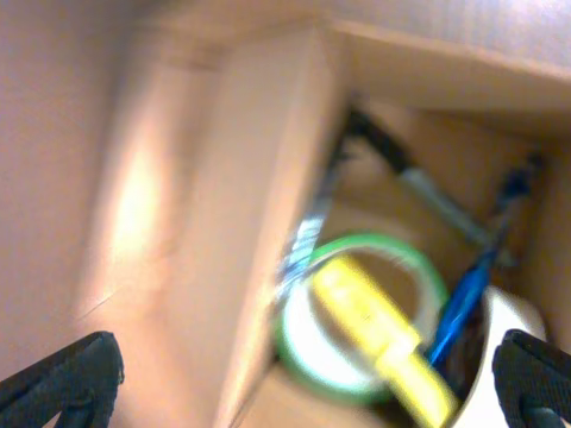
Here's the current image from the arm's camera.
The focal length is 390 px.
The distance between the lens and the surface at (146, 130) is 28.2 cm.
The vector from the surface at (527, 174) to the surface at (94, 105) has a length of 30.0 cm.
Seen from the camera, of the surface at (527, 174) and the surface at (91, 402) the further one is the surface at (527, 174).
Looking at the surface at (509, 323) and the surface at (94, 105), the camera sits closer to the surface at (509, 323).
